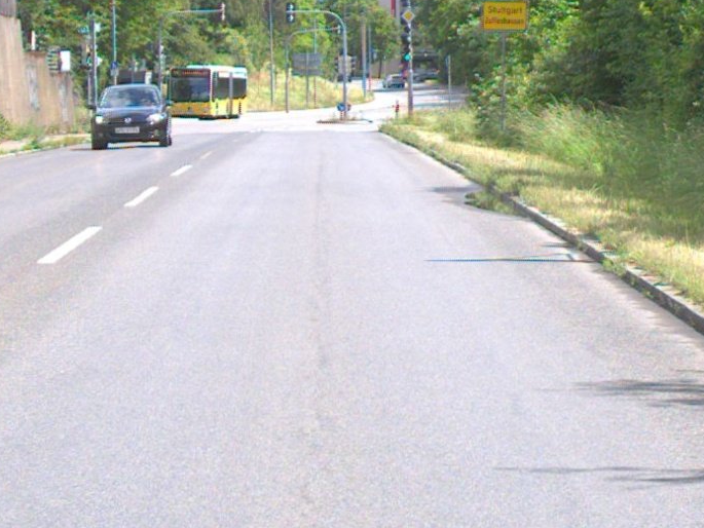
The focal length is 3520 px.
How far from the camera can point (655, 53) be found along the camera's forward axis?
69.7 m

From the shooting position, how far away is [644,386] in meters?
17.2

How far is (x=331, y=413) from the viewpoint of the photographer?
15.6 meters

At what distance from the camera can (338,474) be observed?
1317 cm
